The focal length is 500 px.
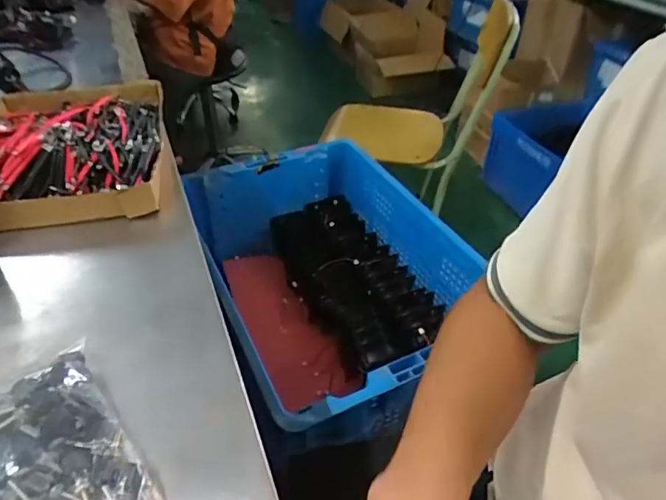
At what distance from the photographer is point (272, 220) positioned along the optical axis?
42.39 inches

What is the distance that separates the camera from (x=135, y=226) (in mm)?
570

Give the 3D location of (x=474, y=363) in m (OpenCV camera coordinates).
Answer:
(0.100, 0.080, 0.355)

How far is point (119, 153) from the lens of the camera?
60.8 centimetres

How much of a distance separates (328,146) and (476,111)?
43.0 centimetres

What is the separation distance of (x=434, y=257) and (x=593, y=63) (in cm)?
145.5

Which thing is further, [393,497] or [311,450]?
[311,450]

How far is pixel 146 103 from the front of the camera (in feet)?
2.500

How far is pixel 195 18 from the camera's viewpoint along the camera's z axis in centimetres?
158.6

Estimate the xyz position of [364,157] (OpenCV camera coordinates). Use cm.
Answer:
(6.2, -18.5, 100.0)

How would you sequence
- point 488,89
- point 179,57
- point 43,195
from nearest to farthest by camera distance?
point 43,195
point 488,89
point 179,57

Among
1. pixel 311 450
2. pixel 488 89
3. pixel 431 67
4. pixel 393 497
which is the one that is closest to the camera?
pixel 393 497

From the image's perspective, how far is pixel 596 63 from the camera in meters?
1.855

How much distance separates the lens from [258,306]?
3.204 ft

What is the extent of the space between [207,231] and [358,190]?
0.319m

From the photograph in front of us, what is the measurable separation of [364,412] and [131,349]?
0.331 meters

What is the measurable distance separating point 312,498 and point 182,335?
0.304 m

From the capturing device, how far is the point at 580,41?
1.935 metres

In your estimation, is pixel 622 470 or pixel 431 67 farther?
pixel 431 67

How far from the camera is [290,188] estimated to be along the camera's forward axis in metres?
1.045

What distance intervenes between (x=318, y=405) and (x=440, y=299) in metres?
0.376

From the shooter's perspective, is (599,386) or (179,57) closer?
(599,386)

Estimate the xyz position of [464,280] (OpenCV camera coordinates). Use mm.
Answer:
(214, 50, 818)
